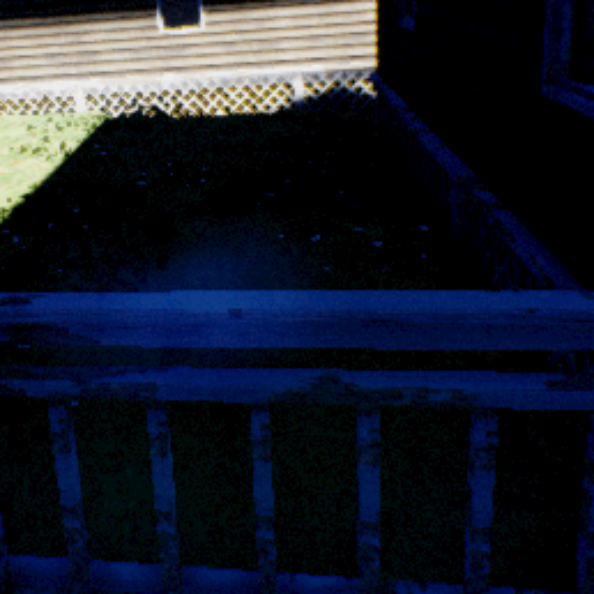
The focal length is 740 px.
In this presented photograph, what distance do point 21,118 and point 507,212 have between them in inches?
426

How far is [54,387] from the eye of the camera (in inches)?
73.3

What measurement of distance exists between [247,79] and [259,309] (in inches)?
598

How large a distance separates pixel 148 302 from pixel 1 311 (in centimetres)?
37

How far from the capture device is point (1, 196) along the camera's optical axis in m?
8.62

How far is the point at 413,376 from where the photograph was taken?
1921mm

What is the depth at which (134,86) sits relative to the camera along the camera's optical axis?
16081 millimetres

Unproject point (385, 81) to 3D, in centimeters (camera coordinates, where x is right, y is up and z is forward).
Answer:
(122, 301, 1045)

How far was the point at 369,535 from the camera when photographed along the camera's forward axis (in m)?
2.07

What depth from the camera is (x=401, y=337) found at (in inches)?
71.5

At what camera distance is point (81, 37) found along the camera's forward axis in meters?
15.4

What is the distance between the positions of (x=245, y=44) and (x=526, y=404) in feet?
49.4

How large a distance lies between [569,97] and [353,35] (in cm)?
1242

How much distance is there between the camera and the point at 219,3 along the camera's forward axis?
1531cm

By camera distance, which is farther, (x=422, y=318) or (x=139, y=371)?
(x=139, y=371)

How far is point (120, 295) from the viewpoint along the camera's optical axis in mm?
1825

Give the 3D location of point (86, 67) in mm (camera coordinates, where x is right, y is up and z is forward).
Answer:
(-4710, 5186, 15750)

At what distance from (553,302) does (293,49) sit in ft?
49.3

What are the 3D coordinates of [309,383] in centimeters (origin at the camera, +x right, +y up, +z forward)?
(2, -20, 188)
